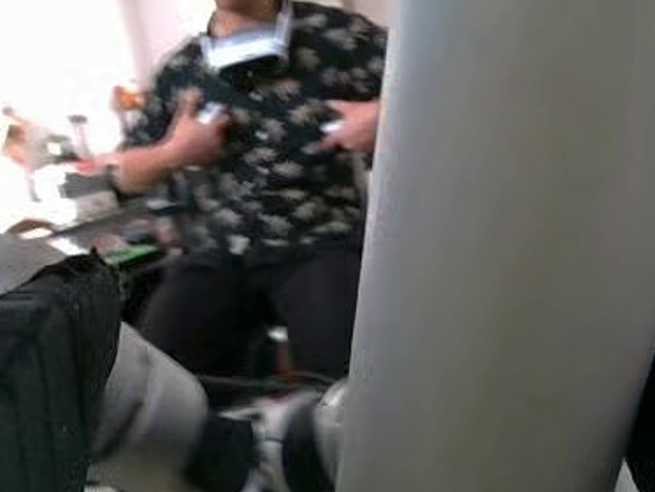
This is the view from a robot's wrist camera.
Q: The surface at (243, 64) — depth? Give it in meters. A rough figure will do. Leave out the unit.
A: 1.05
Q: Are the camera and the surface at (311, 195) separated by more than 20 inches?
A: Yes.
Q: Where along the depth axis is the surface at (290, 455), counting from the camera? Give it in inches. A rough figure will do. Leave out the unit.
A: 12
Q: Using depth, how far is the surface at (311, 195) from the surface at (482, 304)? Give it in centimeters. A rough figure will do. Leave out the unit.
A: 103
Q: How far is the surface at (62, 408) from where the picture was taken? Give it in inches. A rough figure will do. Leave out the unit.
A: 3
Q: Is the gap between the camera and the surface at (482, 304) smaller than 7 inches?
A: Yes.
